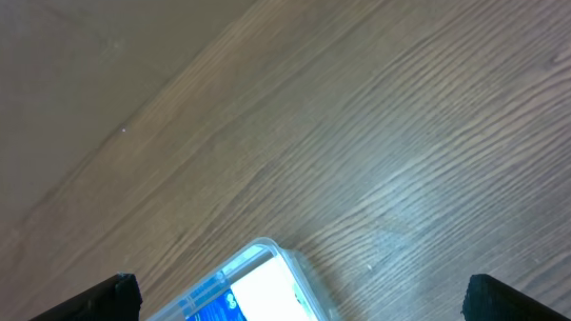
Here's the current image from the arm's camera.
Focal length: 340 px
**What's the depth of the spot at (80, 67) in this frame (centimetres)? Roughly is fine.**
51 centimetres

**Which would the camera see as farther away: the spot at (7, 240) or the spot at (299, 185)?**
the spot at (7, 240)

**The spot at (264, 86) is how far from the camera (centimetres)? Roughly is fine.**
52 centimetres

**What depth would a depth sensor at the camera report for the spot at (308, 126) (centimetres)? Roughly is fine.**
48 centimetres

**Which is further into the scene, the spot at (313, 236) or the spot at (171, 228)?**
the spot at (171, 228)

